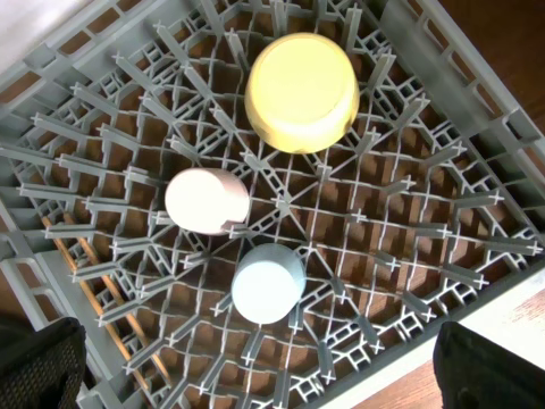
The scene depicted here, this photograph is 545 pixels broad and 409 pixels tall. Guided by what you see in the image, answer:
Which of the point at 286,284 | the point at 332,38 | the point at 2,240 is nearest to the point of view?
the point at 286,284

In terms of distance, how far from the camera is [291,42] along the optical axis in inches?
13.81

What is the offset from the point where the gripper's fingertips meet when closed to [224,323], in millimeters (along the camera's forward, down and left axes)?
(329, 103, 52)

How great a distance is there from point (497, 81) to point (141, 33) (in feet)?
1.247

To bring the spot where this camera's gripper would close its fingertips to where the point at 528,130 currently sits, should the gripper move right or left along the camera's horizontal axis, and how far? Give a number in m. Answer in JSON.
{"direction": "right", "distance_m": 0.229}

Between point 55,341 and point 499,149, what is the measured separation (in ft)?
1.370

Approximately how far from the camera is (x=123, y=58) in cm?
40.0

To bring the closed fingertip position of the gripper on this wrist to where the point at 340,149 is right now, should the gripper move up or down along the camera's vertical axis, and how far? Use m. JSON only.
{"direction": "up", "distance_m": 0.098}

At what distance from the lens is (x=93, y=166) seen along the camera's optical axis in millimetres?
436

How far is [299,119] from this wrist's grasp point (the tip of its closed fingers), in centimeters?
27.7

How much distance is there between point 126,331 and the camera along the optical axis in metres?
0.435

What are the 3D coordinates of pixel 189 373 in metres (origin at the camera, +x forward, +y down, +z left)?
(0.429, 0.199, 0.099)

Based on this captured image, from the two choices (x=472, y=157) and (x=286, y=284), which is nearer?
(x=286, y=284)

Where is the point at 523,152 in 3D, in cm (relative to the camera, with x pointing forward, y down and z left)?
(35.0, -4.8, -23.4)

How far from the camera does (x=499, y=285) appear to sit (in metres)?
0.405

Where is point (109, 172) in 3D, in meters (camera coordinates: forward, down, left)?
(0.442, -0.039, 0.199)

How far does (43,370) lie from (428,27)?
0.428 meters

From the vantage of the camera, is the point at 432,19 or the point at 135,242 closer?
the point at 432,19

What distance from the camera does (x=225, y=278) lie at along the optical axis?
43.2cm

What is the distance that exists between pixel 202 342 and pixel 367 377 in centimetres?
18.9

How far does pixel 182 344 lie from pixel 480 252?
1.163 ft

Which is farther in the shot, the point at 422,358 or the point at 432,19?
the point at 422,358

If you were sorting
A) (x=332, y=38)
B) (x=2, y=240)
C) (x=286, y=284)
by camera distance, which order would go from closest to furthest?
1. (x=286, y=284)
2. (x=2, y=240)
3. (x=332, y=38)

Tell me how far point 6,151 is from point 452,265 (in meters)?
0.501

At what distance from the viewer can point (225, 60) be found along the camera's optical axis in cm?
44.1

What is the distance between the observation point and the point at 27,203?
0.451 meters

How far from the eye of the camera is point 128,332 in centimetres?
43.5
